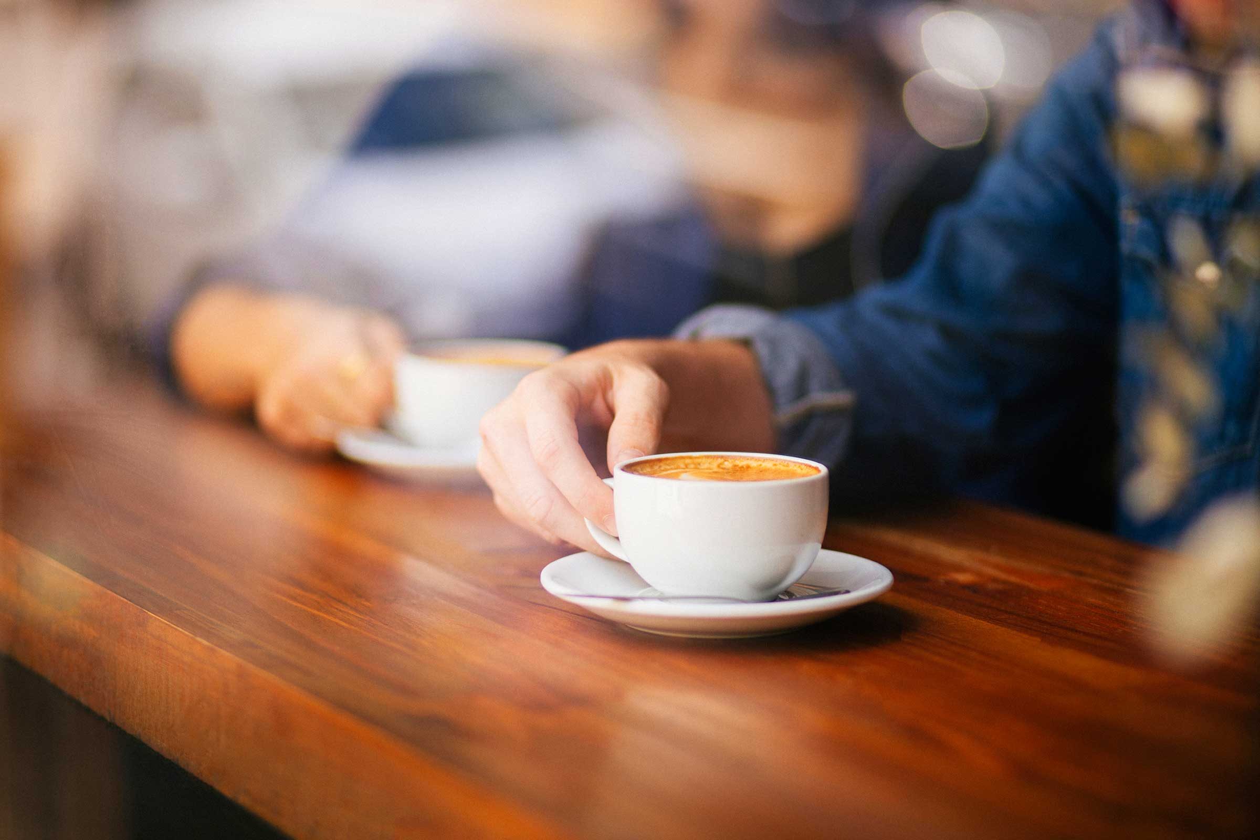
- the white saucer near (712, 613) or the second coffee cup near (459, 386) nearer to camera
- The nearer one is the white saucer.
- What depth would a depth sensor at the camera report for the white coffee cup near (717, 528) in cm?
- Maybe 53.9 centimetres.
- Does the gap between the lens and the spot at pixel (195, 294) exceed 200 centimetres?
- nope
